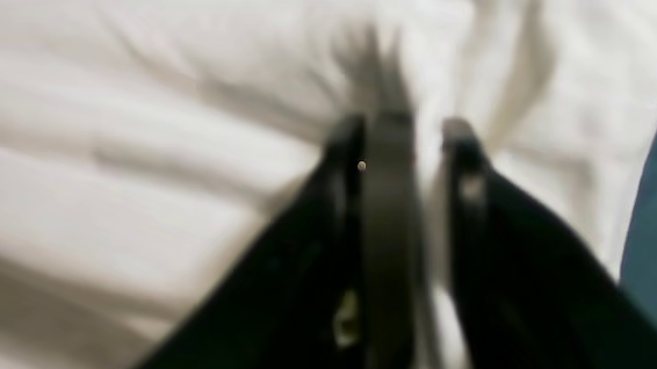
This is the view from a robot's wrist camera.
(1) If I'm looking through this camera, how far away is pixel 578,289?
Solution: 2.8 inches from the camera.
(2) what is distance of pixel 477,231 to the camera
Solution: It's about 3.6 inches away.
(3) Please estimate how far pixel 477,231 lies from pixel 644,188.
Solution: The distance is about 4.1 inches.
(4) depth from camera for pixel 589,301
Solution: I'd say 2.7 inches.
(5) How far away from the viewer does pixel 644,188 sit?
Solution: The camera is 6.7 inches from pixel 644,188.
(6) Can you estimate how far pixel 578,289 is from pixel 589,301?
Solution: Around 0.1 inches.
